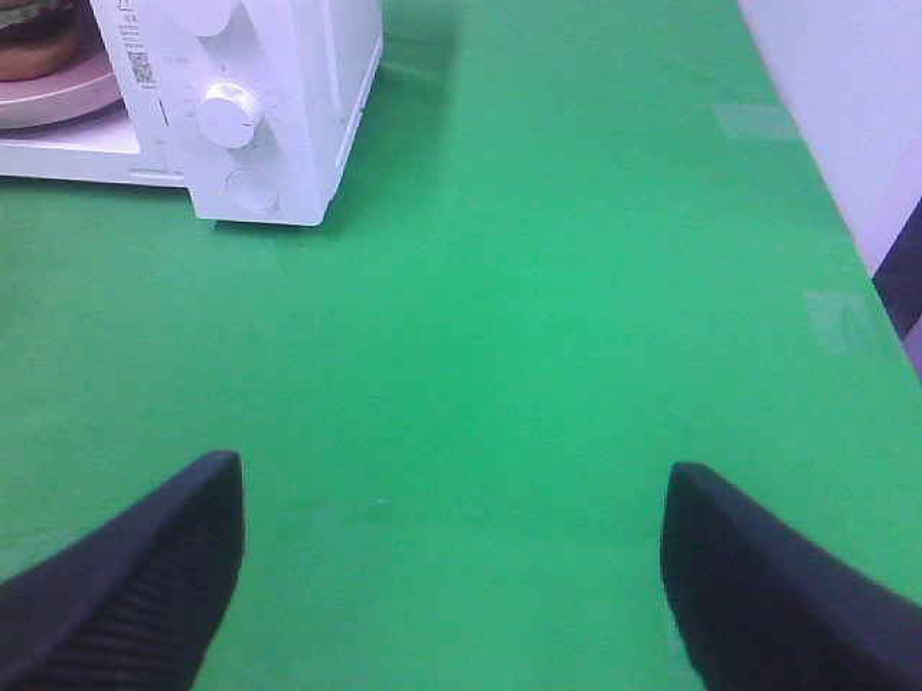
If the image is split into two equal columns numbered 0 and 1 from the right, which holds the round button near (x=251, y=187), column 0 or column 1? -> column 1
Which way, left or right, should a helper shove the round button near (x=251, y=187), as seen by the camera, so the gap between it and the gripper grows? -> left
Suppose the image is mirrored so that its left and right trade places. Is the microwave near (x=228, y=101) then on the right or left side? -> right
